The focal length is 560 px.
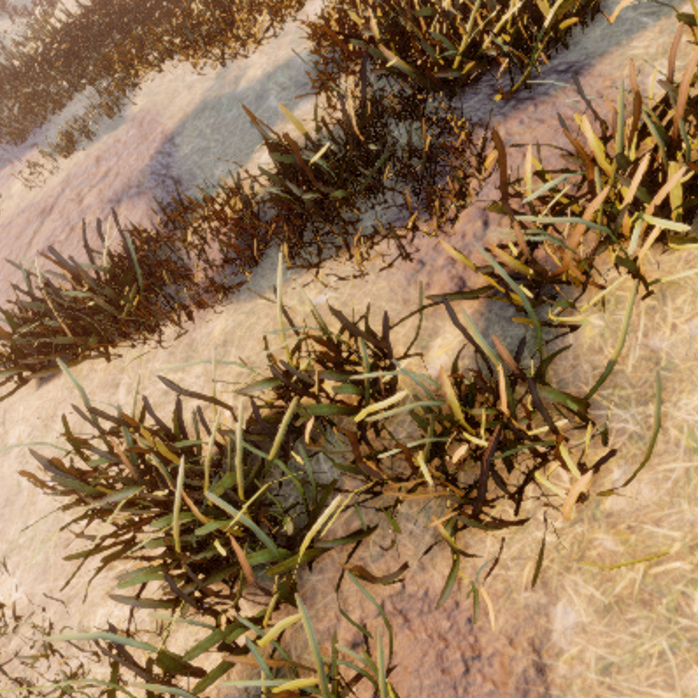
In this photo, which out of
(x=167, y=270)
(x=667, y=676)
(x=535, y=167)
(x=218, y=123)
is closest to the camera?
(x=667, y=676)

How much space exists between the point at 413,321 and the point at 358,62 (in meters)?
4.90

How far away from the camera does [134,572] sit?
14.8ft

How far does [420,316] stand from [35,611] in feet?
15.4

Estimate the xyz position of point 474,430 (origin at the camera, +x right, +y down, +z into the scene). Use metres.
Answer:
(1.01, 0.66, 4.35)

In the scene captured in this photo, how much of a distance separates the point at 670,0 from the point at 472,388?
4.86m

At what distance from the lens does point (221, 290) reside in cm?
674

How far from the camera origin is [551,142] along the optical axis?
563 centimetres

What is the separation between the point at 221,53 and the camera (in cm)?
1038

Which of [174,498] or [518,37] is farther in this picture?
[518,37]

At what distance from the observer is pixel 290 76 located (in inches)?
363

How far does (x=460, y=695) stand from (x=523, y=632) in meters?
0.57

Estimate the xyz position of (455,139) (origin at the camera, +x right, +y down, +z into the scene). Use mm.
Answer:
(1219, -2302, 6412)

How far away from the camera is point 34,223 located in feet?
36.7

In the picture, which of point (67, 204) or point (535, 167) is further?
point (67, 204)

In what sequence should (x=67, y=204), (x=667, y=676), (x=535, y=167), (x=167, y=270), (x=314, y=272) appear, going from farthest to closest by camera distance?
(x=67, y=204), (x=167, y=270), (x=314, y=272), (x=535, y=167), (x=667, y=676)

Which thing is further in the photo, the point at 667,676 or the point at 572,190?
the point at 572,190

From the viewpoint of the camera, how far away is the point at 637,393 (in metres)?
3.85

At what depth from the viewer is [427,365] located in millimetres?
4941

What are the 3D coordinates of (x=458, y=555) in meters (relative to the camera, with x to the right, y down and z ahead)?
(0.77, 1.43, 3.69)

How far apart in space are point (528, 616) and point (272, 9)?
34.7 ft

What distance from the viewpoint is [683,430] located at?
3.55 meters

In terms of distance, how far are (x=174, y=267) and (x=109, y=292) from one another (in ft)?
2.91
